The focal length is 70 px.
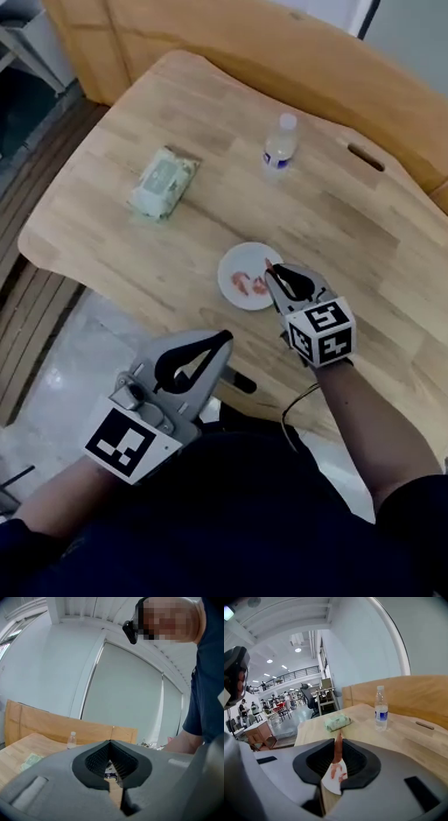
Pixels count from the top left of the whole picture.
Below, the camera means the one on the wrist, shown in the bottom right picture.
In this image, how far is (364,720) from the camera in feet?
1.465

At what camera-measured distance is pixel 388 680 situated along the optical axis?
42.1 centimetres

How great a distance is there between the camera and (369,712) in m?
0.534

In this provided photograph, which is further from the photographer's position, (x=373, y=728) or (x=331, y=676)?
(x=331, y=676)

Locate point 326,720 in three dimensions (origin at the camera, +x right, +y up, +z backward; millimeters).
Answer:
(-63, -78, -459)

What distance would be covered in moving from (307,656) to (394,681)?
24.752ft

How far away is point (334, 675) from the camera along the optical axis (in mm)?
1974

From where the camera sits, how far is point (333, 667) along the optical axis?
183.0 cm

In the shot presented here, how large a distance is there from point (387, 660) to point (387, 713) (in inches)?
18.75

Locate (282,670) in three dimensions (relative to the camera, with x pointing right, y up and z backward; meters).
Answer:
(-5.469, 3.838, -5.068)

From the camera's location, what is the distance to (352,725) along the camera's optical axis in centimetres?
43.1

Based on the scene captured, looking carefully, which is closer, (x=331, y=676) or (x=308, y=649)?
(x=331, y=676)

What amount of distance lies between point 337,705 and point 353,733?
128.5cm

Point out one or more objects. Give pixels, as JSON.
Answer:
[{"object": "plate", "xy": [330, 783]}]

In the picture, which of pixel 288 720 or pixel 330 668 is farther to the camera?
pixel 288 720

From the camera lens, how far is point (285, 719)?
2735 millimetres

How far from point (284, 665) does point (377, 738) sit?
8243mm

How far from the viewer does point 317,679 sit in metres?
6.353
